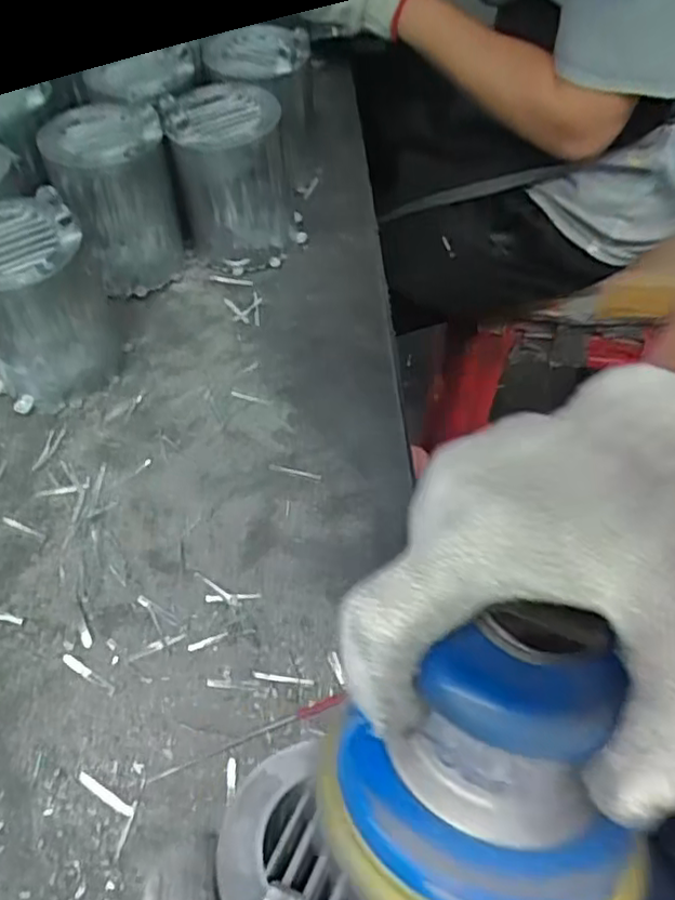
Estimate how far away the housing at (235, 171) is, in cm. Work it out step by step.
Edges: (217, 82), (238, 260)
Physical size ≈ 14.2 cm
Apparent size = √((238 - 217)² + (260 - 82)²) = 179 px
Focal length ≈ 690 px
Depth = focal length × physical size / apparent size = 690 × 14.2 / 179 = 54.7 cm
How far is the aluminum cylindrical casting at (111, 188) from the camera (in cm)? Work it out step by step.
Edges: (83, 105), (147, 294)
Physical size ≈ 15.5 cm
Apparent size = √((147 - 83)² + (294 - 105)²) = 200 px
Depth = focal length × physical size / apparent size = 690 × 15.5 / 200 = 53.5 cm
